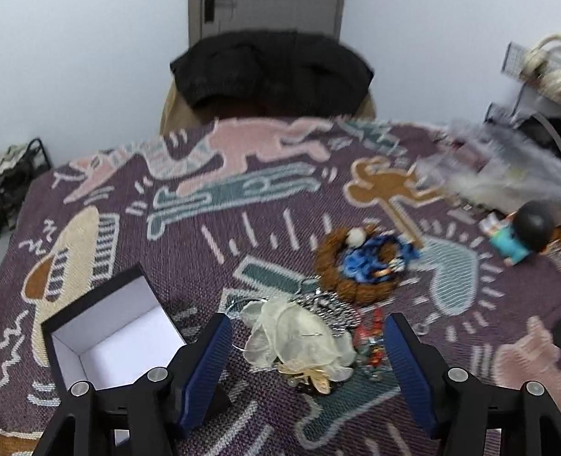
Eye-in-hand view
* **which nearer the purple patterned blanket near x=257, y=216 vs the cream gauzy pouch near x=289, y=337:** the cream gauzy pouch
* **depth reading for the black box near x=112, y=337:** 21 cm
* **the spot at pixel x=497, y=147 range from camera:** 37 cm
* **the spot at pixel x=292, y=69 distance from lens:** 60 cm
